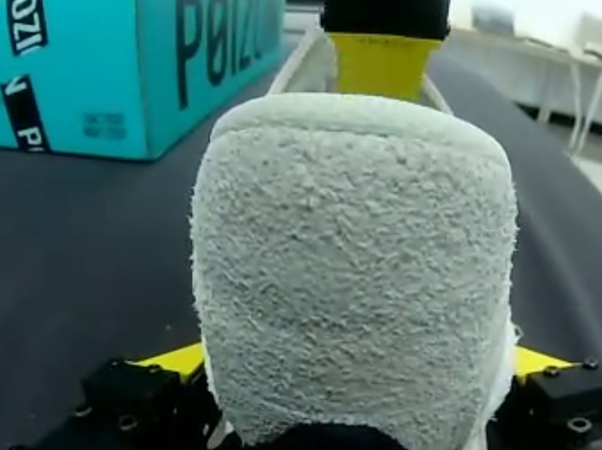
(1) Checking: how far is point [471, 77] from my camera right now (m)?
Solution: 0.602
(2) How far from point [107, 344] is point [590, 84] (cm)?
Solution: 356.1
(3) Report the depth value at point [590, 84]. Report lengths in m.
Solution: 2.335
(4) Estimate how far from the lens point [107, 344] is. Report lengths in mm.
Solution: 148
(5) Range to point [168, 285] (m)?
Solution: 0.180
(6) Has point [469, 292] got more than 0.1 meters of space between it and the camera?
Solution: Nope
